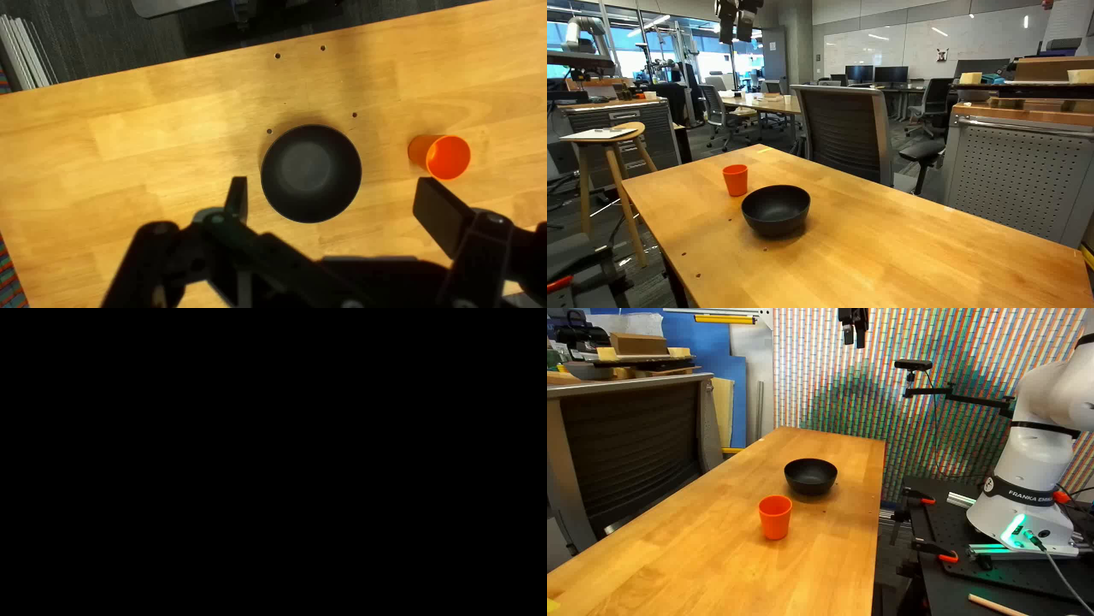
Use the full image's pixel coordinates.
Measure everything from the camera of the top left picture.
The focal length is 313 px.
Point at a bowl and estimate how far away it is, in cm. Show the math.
Location: (310, 173)
Endpoints: (261, 173), (362, 173)
Size in the image = 362 − 261 = 101 px
Real size ≈ 17.3 cm
Distance = focal length × real size ÷ size in the image = 313 × 17.3 ÷ 101 = 53.6 cm
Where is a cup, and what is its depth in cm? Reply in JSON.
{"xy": [444, 157], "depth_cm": 58.2}
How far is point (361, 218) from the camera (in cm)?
61.9
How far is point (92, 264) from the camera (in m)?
0.598
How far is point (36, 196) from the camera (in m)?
0.567
